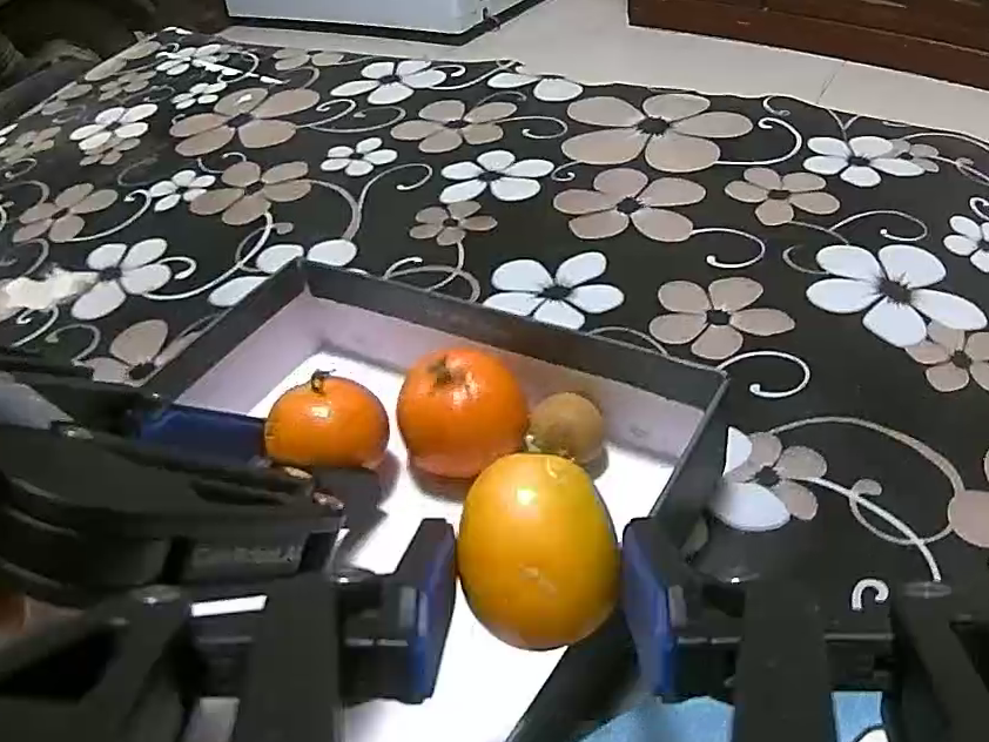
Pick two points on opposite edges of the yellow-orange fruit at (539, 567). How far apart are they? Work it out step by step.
Physical size ≈ 3.4 cm
Opposite edges: (539, 452), (539, 649)
Size in the image = 649 − 452 = 197 px
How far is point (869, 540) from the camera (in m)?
0.25
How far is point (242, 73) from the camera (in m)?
0.62
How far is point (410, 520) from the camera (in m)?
0.27
